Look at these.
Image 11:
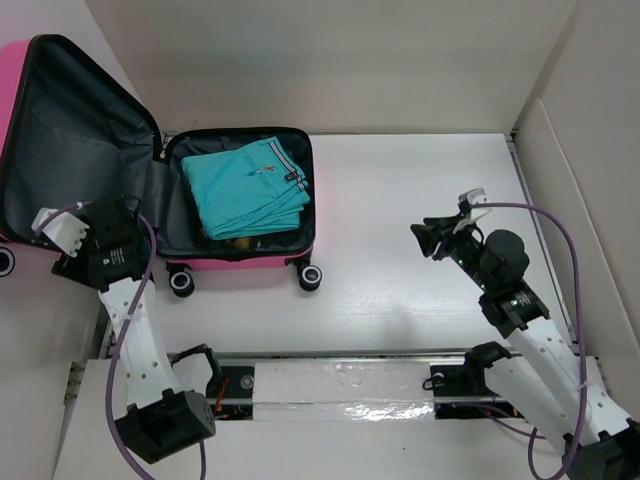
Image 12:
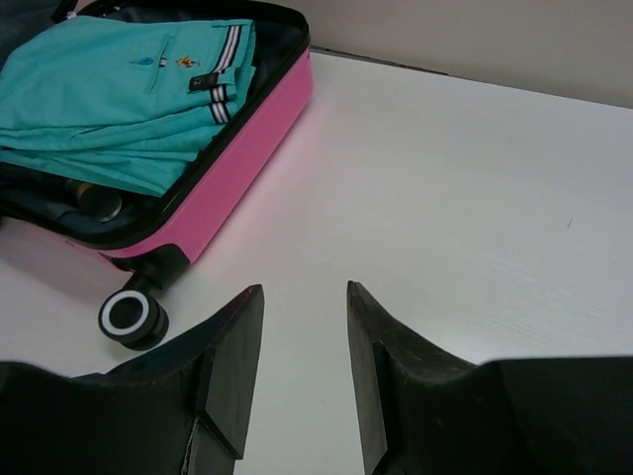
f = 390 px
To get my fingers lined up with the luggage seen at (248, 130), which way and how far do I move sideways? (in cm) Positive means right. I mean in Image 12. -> -7.2
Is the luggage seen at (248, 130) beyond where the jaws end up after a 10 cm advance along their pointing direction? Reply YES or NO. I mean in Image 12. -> YES
